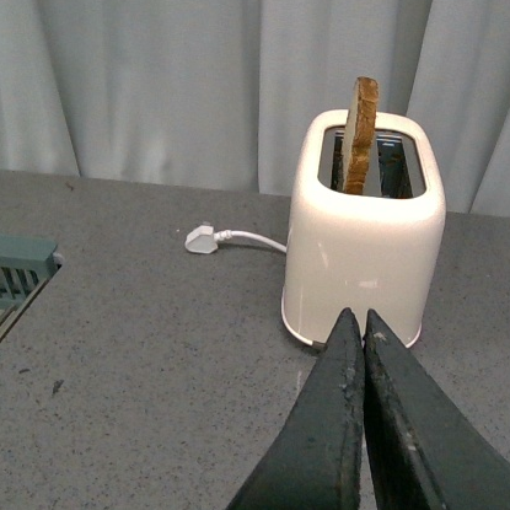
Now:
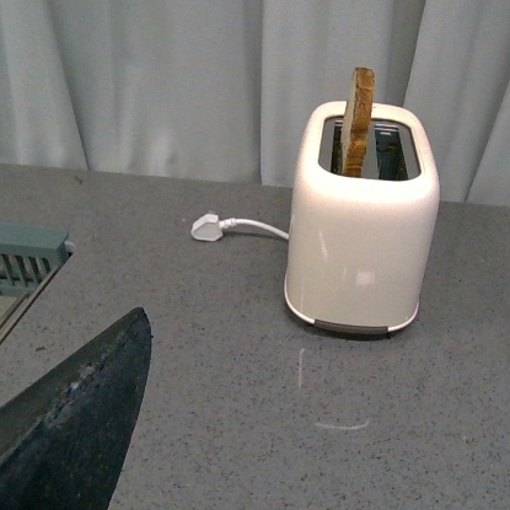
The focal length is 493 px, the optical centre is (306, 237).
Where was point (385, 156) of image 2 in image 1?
[387, 168]
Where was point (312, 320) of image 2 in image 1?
[310, 341]
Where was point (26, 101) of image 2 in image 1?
[16, 105]
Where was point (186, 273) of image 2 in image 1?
[179, 288]
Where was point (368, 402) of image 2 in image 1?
hidden
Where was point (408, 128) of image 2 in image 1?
[412, 139]
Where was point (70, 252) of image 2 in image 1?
[59, 264]
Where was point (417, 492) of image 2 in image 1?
out of view
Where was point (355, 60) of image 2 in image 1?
[357, 67]
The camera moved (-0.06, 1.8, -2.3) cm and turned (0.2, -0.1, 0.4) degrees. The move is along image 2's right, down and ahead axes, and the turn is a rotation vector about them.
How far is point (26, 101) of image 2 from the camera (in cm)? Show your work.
Same point in image 1: (16, 105)
Lens distortion: small
Corrected for the turn = (16, 105) rotated by (-0.2, 0.1, -0.4) degrees = (17, 109)
Parallax in x = 17 - 26 = -9 px, too small to triangulate
Depth ≈ 71.3 cm
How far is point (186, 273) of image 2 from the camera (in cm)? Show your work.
Same point in image 1: (179, 288)
Lens distortion: small
Corrected for the turn = (179, 288) rotated by (-0.2, 0.1, -0.4) degrees = (180, 291)
Parallax in y = 291 - 273 = 18 px
Pixels from centre = 291 - 237 = 54 px
Depth = (focal length * move down - pixels from centre * move ahead) / parallax = (493 * 1.8 - 54 * (-2.3)) / 18 = (887.4 - (-124.2)) / 18 = 1011.6 / 18 = 56.2 cm
